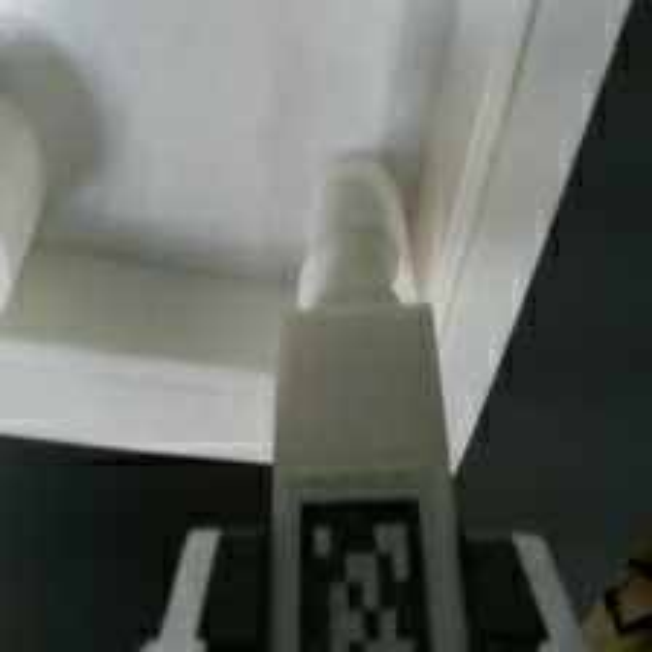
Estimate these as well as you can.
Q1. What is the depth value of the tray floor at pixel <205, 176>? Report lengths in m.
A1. 0.147

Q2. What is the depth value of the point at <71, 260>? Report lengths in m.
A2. 0.154

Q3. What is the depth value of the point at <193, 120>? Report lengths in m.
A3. 0.139

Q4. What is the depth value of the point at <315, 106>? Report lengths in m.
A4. 0.139

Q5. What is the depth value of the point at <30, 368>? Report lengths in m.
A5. 0.146

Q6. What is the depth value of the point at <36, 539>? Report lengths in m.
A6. 0.228

